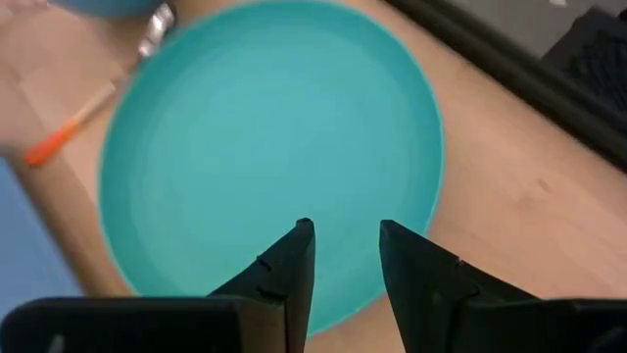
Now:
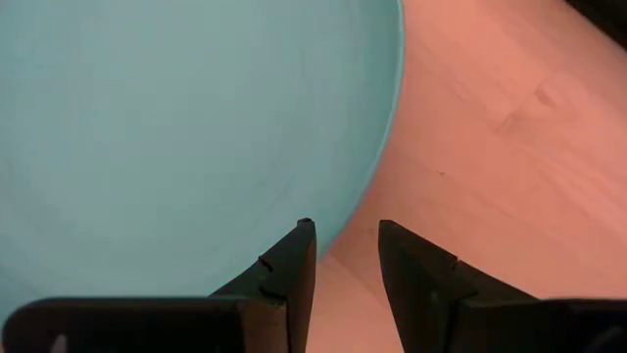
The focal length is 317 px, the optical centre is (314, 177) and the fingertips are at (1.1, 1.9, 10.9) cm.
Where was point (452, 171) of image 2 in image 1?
[481, 233]
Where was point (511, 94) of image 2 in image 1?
[521, 183]
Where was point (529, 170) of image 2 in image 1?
[537, 235]
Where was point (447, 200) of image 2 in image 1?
[478, 254]
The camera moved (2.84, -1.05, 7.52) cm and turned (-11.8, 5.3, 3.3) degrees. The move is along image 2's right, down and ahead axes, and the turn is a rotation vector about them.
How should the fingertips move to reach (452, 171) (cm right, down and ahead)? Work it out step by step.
Match in image 1: (481, 233)
Lens distortion: small
With the camera's turn undone = (481, 233) rotated by (11.8, -5.3, -3.3) degrees = (444, 158)
Disparity in y = 158 - 171 = -13 px
Pixels from centre = 158 - 177 = -19 px
Depth = (focal length * move down - pixels from centre * move ahead) / disparity = (317 * (-1.05) - (-19) * 7.52) / (-13) = (-332.85 - (-142.88)) / (-13) = -189.97 / (-13) = 14.6 cm
Right of the camera = (x - centre x) * depth / focal length = (452 - 314) * 14.6 / 317 = 6.4 cm
Down from the camera = (y - centre y) * depth / focal length = (171 - 177) * 14.6 / 317 = -0.3 cm
From the fingertips = (right, down, depth) - fingertips = (6.4, -0.3, 14.6) - (1.1, 1.9, 10.9) = (5.3, -2.2, 3.7) cm
Is that point where the fingertips would close? no
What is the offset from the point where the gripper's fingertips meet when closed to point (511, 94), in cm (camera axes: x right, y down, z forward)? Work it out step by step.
Match in image 1: (521, 183)
Lens distortion: small
With the camera's turn undone = (521, 183) rotated by (11.8, -5.3, -3.3) degrees = (483, 108)
Disparity in x = 483 - 511 = -28 px
Pixels from centre = 483 - 314 = 169 px
Depth = (focal length * move right - pixels from centre * move ahead) / disparity = (317 * 2.84 - 169 * 7.52) / (-28) = (900.28 - 1270.88) / (-28) = -370.6 / (-28) = 13.2 cm
Right of the camera = (x - centre x) * depth / focal length = (511 - 314) * 13.2 / 317 = 8.2 cm
Down from the camera = (y - centre y) * depth / focal length = (94 - 177) * 13.2 / 317 = -3.5 cm
From the fingertips = (right, down, depth) - fingertips = (8.2, -3.5, 13.2) - (1.1, 1.9, 10.9) = (7.1, -5.4, 2.3) cm
Is that point where the fingertips would close? no
